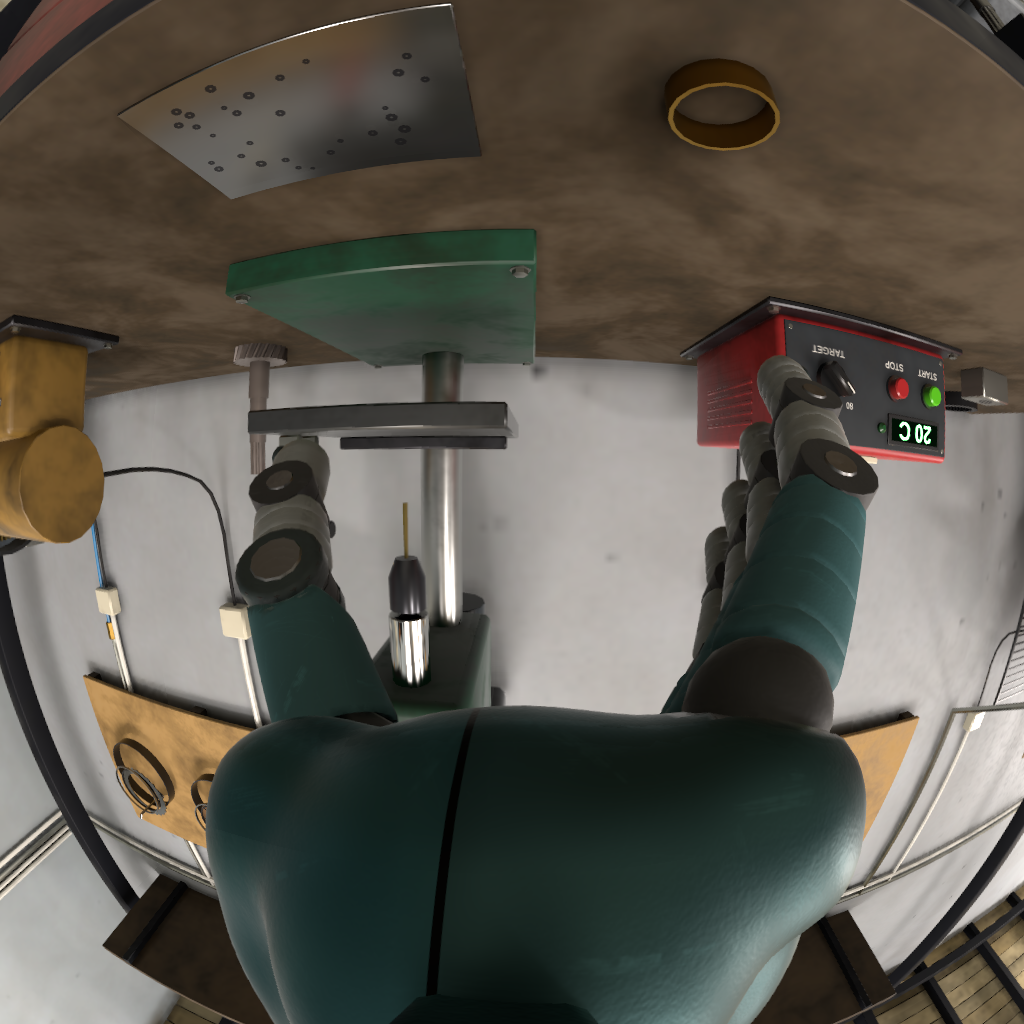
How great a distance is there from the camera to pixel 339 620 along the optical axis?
0.294 ft

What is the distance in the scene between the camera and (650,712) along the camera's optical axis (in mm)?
867

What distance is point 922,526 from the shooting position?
2.576ft

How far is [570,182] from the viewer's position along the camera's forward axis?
0.226 meters

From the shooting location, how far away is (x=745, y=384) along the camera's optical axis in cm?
48.0

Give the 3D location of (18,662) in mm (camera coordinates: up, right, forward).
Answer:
(-454, -1489, 756)

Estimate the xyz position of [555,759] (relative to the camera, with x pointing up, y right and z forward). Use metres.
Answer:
(-0.020, 0.003, 0.033)

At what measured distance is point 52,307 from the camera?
27.1 centimetres

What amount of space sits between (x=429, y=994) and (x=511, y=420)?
39.6 centimetres

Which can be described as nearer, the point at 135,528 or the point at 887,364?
the point at 887,364

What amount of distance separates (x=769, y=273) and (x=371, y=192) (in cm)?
32.3

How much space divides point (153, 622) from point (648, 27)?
4.385 ft

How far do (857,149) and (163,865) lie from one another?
93.25 inches

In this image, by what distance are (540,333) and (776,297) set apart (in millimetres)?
328

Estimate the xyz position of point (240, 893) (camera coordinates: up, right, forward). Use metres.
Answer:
(-0.043, -0.031, 0.033)

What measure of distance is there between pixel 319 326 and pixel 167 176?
0.279 metres

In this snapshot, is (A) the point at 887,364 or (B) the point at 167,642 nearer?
(A) the point at 887,364

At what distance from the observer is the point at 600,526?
820 mm

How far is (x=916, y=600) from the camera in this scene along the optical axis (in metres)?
0.809

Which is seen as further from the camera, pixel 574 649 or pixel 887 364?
pixel 574 649

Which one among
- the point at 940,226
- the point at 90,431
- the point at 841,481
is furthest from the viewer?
the point at 90,431

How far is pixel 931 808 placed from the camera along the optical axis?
0.879m

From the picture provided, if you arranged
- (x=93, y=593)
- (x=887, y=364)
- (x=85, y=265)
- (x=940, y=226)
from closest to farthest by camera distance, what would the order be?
(x=940, y=226) → (x=85, y=265) → (x=887, y=364) → (x=93, y=593)
